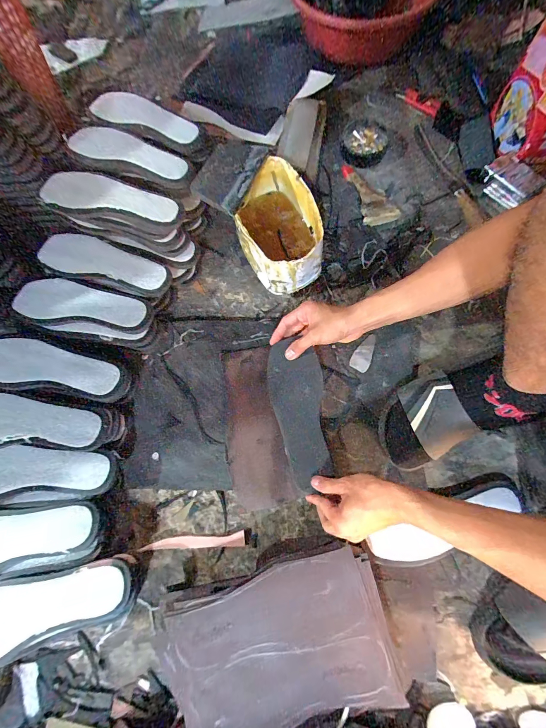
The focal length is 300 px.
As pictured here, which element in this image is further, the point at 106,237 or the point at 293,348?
the point at 106,237

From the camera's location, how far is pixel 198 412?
0.516 metres

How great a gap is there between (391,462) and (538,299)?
0.321 metres

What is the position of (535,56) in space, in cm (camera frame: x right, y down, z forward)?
(44.2, -51.8, 51.0)

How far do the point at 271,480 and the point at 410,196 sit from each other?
0.605 metres

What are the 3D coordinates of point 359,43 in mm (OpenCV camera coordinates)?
(188, -699, 659)

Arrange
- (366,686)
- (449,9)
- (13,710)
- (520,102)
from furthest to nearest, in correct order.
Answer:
(449,9) → (520,102) → (13,710) → (366,686)

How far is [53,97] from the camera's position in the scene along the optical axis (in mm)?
700

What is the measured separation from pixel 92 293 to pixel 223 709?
2.035ft

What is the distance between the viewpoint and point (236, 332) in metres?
0.551

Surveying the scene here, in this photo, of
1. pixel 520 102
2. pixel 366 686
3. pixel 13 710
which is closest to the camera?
pixel 366 686

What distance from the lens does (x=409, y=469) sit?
1.492 feet

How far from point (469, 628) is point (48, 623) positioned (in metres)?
0.549

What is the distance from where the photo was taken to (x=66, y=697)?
435 millimetres

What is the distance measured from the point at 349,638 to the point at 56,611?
0.372 m

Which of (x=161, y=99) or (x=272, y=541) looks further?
(x=161, y=99)

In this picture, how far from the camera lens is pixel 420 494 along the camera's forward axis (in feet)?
1.109

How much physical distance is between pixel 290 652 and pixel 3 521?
426 millimetres

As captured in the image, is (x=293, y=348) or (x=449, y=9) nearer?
(x=293, y=348)

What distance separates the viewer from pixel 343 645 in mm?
373

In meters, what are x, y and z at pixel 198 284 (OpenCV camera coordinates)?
(-0.147, -0.156, 0.596)

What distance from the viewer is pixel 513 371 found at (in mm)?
324

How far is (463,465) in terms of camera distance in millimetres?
469
